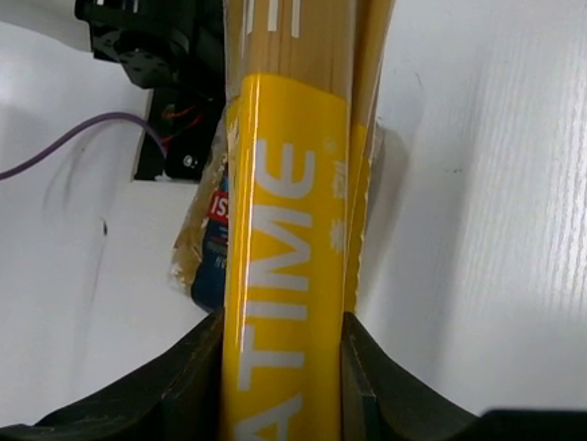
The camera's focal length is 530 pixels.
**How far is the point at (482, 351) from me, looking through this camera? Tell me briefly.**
The depth of the point at (482, 351) is 35.5 centimetres.

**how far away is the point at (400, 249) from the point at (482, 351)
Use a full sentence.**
The segment joining the point at (482, 351) and the point at (400, 249) has a length of 9.3 centimetres.

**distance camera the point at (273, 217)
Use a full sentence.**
Along the camera's viewing axis, the point at (273, 217) is 11.6 centimetres out.

